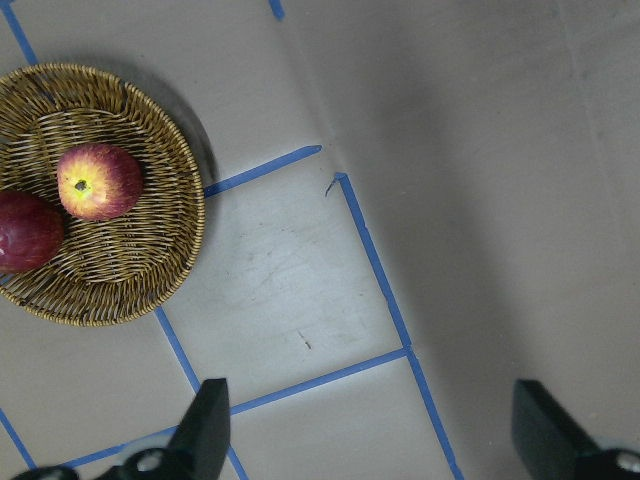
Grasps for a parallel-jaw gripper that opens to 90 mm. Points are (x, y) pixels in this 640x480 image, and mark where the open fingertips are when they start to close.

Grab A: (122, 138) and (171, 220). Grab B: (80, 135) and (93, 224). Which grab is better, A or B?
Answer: B

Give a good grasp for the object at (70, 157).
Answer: [[87, 132], [114, 227]]

